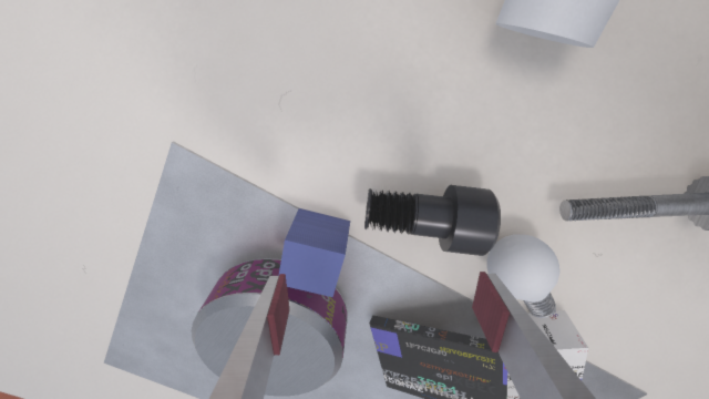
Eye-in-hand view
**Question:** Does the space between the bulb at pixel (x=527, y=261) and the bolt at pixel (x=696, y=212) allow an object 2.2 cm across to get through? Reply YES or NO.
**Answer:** NO

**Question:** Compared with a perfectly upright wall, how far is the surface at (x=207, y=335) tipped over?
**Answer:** 90 deg

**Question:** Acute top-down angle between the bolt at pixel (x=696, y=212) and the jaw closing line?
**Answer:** 6 deg

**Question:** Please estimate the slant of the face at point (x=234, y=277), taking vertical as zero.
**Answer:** 0 deg

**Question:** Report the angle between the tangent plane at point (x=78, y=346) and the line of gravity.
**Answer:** 90 deg

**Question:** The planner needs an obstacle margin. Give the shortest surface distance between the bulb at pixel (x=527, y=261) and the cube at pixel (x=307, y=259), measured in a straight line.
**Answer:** 7.1 cm

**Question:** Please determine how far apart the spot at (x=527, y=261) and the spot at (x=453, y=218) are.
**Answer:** 4.1 cm

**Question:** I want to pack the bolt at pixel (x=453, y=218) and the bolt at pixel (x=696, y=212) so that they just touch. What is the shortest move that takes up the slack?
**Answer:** 3.3 cm

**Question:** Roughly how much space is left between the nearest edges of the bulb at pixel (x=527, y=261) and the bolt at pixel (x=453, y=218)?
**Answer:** 0.9 cm

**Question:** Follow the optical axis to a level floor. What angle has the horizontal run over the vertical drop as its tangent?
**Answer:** 30 deg

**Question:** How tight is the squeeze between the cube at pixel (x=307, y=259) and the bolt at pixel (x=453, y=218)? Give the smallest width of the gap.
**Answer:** 1.1 cm

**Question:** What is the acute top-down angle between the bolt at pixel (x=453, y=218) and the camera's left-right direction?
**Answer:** 5 deg

